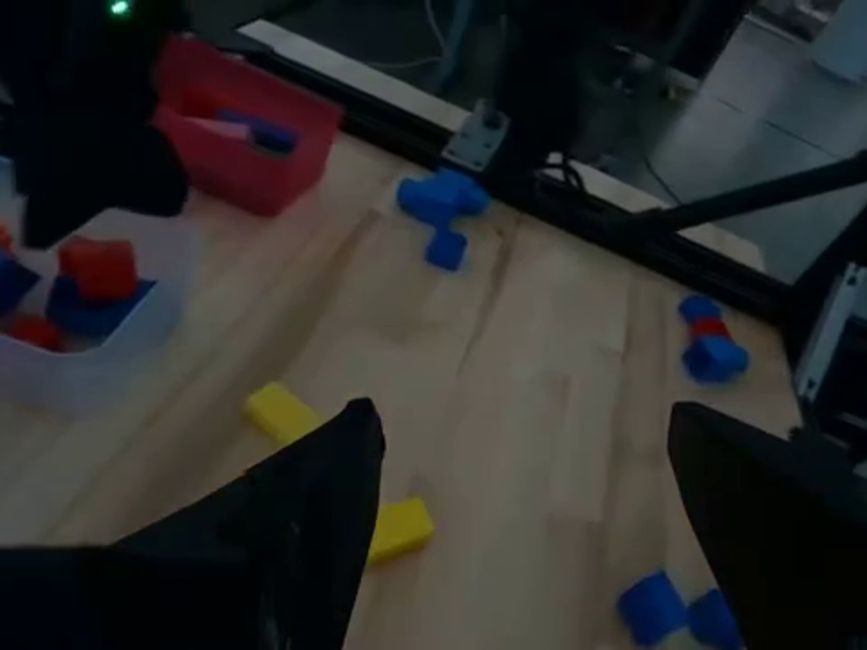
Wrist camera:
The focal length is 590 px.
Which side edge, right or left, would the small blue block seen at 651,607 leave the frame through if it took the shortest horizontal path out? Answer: right
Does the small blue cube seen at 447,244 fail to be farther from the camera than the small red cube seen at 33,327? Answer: no
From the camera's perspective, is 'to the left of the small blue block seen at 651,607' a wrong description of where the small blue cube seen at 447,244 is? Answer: no
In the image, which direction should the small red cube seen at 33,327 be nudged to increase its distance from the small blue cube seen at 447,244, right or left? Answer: left
